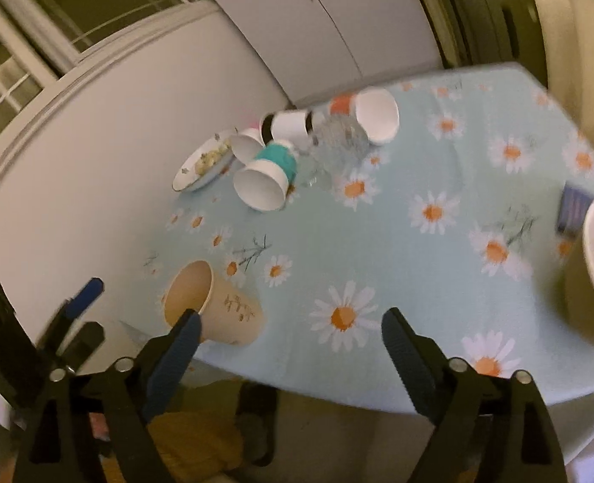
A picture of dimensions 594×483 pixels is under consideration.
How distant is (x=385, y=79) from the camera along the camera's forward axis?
124.4 cm

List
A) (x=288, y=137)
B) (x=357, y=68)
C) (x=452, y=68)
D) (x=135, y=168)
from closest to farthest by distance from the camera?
(x=288, y=137)
(x=135, y=168)
(x=452, y=68)
(x=357, y=68)

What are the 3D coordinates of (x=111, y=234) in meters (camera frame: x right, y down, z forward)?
(-0.568, -0.023, 0.653)

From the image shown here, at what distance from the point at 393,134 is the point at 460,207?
155 millimetres

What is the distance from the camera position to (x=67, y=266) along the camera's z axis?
1.698ft

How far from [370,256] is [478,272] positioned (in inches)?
4.08

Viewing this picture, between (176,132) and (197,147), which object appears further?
(197,147)

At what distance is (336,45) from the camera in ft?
3.710

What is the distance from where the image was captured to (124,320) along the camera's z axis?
42.3 cm

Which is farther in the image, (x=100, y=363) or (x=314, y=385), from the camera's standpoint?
(x=100, y=363)

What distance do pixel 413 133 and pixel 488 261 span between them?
204 millimetres

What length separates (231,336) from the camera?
228mm

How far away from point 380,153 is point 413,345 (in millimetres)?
283

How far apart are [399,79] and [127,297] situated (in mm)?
1614

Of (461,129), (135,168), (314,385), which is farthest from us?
(135,168)

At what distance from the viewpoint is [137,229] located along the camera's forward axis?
0.734 m

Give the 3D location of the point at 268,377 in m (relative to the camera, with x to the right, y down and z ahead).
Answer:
(-0.026, 0.128, 0.221)

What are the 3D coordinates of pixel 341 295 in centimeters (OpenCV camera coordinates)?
(4.1, 4.9, 23.4)

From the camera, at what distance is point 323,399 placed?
0.613 ft

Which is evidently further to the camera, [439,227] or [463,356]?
[439,227]

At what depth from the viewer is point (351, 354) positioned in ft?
0.646

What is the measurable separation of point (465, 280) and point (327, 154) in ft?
0.619

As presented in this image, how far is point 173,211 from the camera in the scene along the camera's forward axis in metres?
0.566
